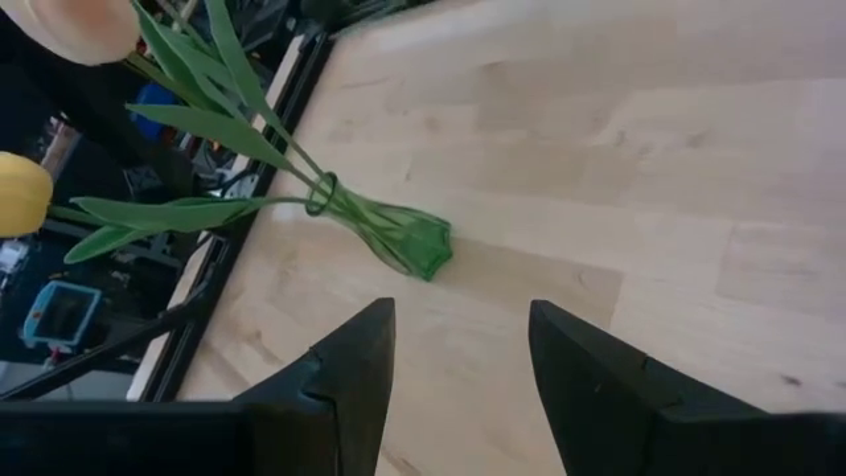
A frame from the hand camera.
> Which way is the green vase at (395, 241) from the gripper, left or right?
Left.
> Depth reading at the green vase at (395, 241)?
Approximately 35.8 centimeters.
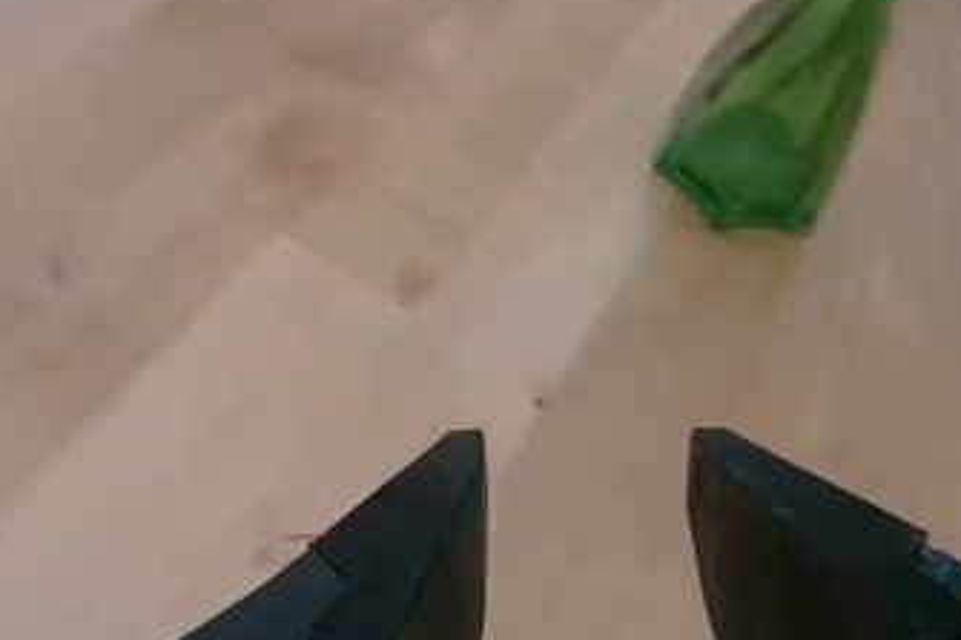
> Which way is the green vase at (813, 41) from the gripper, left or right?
Right.
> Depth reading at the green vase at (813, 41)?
Approximately 27.4 centimeters.
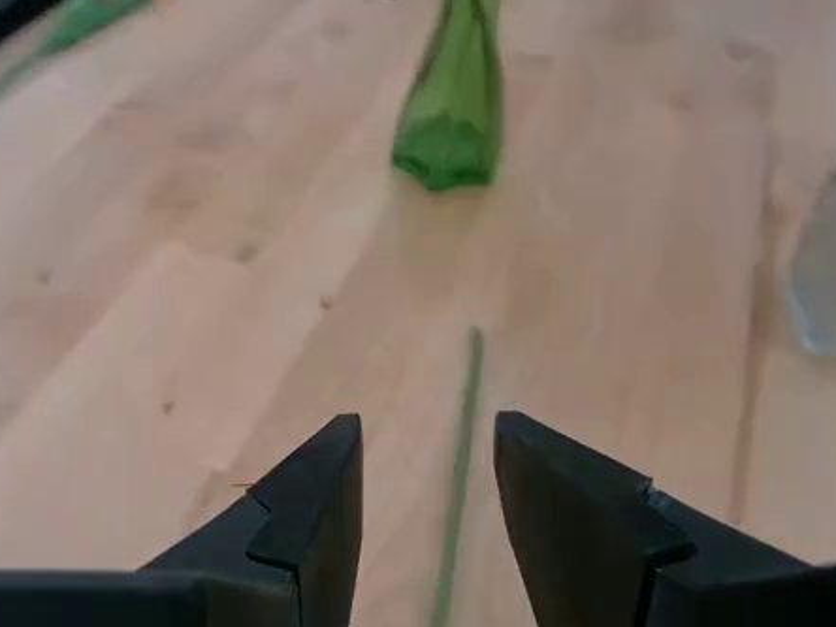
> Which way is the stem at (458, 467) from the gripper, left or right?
Right.
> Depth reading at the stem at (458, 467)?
Approximately 24.9 centimeters.
